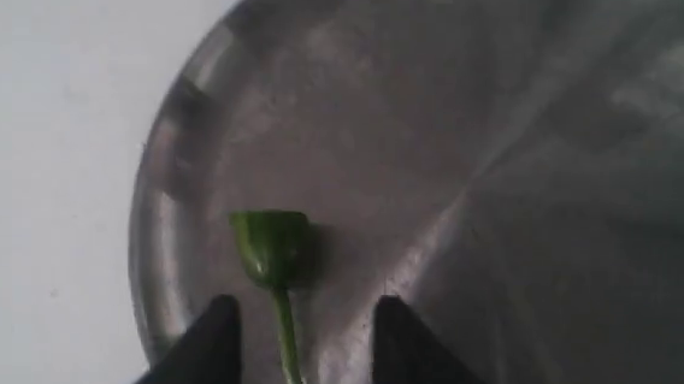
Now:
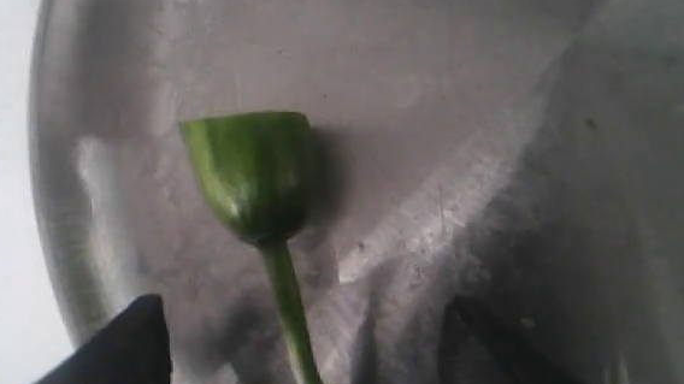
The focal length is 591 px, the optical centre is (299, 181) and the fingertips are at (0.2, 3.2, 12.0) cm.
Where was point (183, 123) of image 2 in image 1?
[231, 213]
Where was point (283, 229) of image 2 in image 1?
[287, 280]
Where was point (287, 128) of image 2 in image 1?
[293, 221]
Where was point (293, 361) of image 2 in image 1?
[285, 365]
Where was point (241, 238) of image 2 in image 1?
[259, 286]
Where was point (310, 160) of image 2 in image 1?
[306, 242]
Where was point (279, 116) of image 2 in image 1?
[290, 214]
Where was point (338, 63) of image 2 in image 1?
[329, 186]
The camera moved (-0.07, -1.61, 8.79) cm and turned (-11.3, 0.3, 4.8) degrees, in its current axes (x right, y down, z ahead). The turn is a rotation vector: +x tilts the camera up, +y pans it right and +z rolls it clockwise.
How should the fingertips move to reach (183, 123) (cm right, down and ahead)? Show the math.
Match in image 1: (231, 213)
Lens distortion: small
With the camera's turn undone = (231, 213) rotated by (11.3, -0.3, -4.8) degrees = (225, 102)
Shift in x = 225 - 183 = 42 px
Pixels from centre = 225 - 299 = -74 px
Depth = (focal length × move right - pixels from centre × move ahead) / shift = (591 × (-0.07) - (-74) × 8.79) / 42 = (-41.37 - (-650.46)) / 42 = 609.09 / 42 = 14.5 cm
Right of the camera = (x - centre x) × depth / focal length = (183 - 299) × 14.5 / 591 = -2.8 cm
Down from the camera = (y - centre y) × depth / focal length = (123 - 181) × 14.5 / 591 = -1.4 cm
From the fingertips = (right, down, depth) - fingertips = (-2.8, -1.4, 14.5) - (0.2, 3.2, 12.0) = (-3.0, -4.6, 2.5) cm
Between the fingers? no
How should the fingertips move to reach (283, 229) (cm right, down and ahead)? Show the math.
Match in image 1: (287, 280)
Lens distortion: small
With the camera's turn undone = (287, 280) rotated by (11.3, -0.3, -4.8) degrees = (287, 163)
Shift in y = 163 - 229 = -66 px
Pixels from centre = 163 - 181 = -18 px
Depth = (focal length × move down - pixels from centre × move ahead) / shift = (591 × (-1.61) - (-18) × 8.79) / (-66) = (-951.51 - (-158.22)) / (-66) = -793.29 / (-66) = 12.0 cm
Right of the camera = (x - centre x) × depth / focal length = (283 - 299) × 12.0 / 591 = -0.3 cm
Down from the camera = (y - centre y) × depth / focal length = (229 - 181) × 12.0 / 591 = 1.0 cm
From the fingertips = (right, down, depth) - fingertips = (-0.3, 1.0, 12.0) - (0.2, 3.2, 12.0) = (-0.5, -2.2, 0.0) cm
Between the fingers? no
